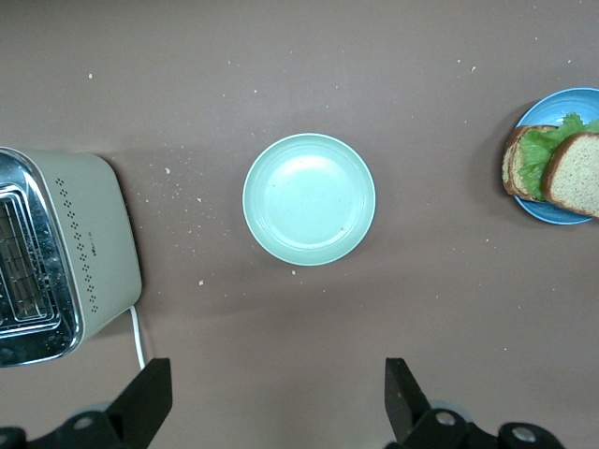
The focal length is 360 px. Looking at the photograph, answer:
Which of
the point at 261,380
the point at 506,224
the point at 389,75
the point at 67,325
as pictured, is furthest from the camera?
the point at 261,380

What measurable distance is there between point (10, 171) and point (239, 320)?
36.4cm

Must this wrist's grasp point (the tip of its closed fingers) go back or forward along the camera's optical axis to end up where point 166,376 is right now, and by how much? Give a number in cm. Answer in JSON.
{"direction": "back", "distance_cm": 2.1}

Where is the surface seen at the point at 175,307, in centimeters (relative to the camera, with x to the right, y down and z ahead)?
(-20.8, 12.9, 59.2)

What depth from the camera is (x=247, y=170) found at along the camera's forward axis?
556 mm

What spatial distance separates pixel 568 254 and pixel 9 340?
0.779m

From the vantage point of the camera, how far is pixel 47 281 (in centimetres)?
39.9

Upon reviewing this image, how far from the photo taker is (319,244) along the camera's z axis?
0.567 metres

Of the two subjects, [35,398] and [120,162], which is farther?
[35,398]

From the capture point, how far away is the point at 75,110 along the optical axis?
1.781 ft

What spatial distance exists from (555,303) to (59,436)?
0.685 m

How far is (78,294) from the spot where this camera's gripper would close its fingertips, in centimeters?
35.3

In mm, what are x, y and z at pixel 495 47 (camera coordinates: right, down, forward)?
(281, -264, 524)

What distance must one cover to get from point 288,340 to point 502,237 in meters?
0.380

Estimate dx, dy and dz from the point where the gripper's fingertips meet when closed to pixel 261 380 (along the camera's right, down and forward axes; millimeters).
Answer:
(-59, 195, 448)

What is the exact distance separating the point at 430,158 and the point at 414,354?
32.1 cm

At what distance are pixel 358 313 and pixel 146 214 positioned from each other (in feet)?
1.228

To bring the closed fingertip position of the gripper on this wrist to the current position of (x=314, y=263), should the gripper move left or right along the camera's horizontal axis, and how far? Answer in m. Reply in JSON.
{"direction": "right", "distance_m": 0.028}

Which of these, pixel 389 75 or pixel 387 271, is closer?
pixel 389 75

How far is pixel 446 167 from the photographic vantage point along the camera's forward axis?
0.552m

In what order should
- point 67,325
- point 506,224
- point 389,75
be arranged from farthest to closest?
point 506,224 → point 389,75 → point 67,325

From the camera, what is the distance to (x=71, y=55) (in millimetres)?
530

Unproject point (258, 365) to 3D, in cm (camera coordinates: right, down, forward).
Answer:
(-7.3, 23.0, 60.8)

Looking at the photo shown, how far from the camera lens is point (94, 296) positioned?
0.441 meters

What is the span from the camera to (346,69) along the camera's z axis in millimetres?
530

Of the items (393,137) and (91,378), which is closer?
(393,137)

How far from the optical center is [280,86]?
21.07 inches
